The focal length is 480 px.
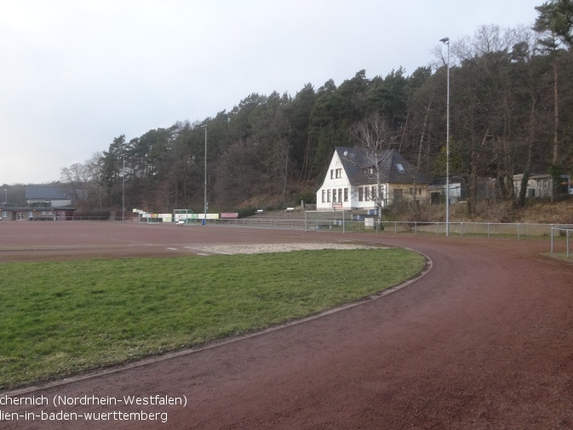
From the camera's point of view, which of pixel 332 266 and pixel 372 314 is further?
pixel 332 266

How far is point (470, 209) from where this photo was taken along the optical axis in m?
36.5

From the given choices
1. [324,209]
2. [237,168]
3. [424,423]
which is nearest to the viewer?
[424,423]

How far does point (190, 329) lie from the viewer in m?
7.27

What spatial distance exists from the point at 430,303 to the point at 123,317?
560 cm

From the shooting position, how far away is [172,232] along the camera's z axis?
40.1 meters

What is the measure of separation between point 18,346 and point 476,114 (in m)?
36.2

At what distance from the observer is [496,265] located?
49.4 ft

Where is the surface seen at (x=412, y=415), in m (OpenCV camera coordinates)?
(1.10, 1.76, 4.25)

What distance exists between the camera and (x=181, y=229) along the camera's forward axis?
47.8 metres

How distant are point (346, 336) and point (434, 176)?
133 feet

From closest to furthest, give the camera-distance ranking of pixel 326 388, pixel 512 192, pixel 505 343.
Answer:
pixel 326 388, pixel 505 343, pixel 512 192

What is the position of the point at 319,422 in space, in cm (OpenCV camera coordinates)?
(28, 178, 416)

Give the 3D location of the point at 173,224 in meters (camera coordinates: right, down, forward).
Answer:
(-15.22, 1.26, 64.89)

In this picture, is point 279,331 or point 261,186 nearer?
point 279,331

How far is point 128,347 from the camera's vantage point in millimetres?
6394

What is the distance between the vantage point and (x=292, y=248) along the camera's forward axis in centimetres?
2183

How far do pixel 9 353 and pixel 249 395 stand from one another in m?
3.28

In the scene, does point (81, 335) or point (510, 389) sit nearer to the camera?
point (510, 389)

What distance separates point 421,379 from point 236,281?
22.4ft

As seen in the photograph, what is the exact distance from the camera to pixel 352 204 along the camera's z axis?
57.2 meters

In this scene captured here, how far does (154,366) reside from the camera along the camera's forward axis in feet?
18.9

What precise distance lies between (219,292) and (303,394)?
5507 mm
